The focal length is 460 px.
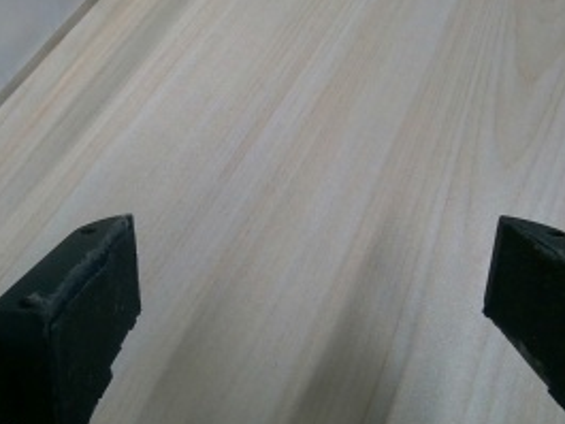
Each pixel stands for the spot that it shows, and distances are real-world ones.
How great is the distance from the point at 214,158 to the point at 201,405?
74 millimetres

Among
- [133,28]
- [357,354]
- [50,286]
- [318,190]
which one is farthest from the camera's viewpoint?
[133,28]

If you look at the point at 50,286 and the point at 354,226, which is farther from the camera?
the point at 354,226

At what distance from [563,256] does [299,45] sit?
0.129 meters

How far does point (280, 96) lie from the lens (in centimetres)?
16.4

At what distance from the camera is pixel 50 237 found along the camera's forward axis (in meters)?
0.133

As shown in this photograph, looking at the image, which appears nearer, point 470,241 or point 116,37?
point 470,241

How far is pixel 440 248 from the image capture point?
0.473 feet

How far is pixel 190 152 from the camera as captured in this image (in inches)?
5.92

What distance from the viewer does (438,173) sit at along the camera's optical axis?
0.513 ft

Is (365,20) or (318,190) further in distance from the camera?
(365,20)

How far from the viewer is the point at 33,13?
141 millimetres

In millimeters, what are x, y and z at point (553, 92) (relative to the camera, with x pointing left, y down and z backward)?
(-104, -46, -178)

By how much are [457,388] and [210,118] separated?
11.2 centimetres

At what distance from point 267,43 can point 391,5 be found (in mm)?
57

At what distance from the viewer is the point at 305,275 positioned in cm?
13.6

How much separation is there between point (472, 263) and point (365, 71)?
7.9cm

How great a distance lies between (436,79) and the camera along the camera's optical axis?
0.574 feet

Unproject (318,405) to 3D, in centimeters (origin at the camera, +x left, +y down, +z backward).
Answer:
(-0.9, 5.1, -12.1)

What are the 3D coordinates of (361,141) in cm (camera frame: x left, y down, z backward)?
(-2.7, -2.4, -15.9)

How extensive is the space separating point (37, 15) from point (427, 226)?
140 millimetres

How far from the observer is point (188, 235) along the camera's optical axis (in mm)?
138

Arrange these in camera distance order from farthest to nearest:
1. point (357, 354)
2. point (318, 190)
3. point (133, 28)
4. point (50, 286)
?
point (133, 28), point (318, 190), point (357, 354), point (50, 286)
